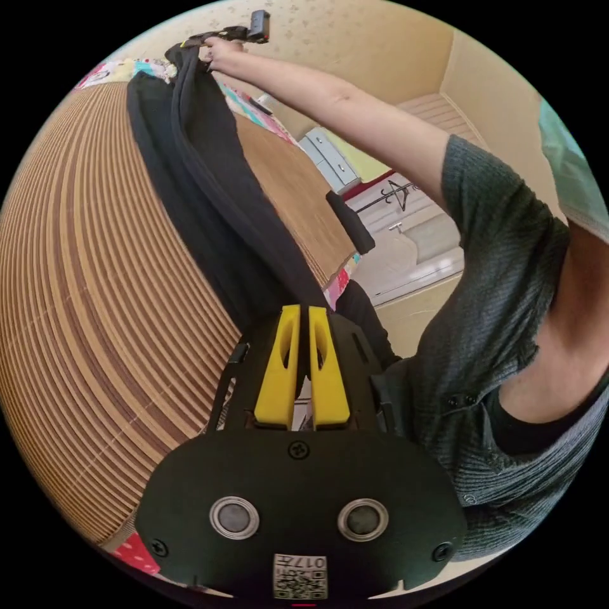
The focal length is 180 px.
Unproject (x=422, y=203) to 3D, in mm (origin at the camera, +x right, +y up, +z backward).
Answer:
(1733, 1601, -2040)

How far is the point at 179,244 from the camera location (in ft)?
0.609

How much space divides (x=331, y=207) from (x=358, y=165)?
1.718 meters

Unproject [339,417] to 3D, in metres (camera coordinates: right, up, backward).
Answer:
(0.013, -0.040, -0.061)

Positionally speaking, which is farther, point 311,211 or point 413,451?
point 311,211

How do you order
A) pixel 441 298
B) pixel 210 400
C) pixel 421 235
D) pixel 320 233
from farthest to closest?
pixel 421 235 → pixel 441 298 → pixel 320 233 → pixel 210 400

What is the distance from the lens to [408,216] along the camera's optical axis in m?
2.217

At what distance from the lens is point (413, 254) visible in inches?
96.20

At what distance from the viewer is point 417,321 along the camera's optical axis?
4.791 ft

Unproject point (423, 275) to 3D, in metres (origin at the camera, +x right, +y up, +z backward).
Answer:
(1.902, 0.584, -2.512)

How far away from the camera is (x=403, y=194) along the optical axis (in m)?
2.060

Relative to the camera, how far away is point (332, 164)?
6.178 feet

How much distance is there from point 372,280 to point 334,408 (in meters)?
3.066

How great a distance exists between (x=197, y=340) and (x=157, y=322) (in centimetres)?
4.7

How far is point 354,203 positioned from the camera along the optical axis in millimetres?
2415

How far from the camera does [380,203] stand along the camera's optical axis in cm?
228.2

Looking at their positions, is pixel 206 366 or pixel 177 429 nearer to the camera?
pixel 177 429

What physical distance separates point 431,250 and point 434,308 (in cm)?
147.1

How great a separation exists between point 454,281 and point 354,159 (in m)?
1.990

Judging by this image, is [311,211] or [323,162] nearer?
[311,211]

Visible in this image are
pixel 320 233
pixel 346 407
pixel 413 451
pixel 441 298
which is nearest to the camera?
pixel 413 451

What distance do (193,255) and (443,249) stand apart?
3183mm

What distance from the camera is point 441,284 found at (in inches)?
66.93
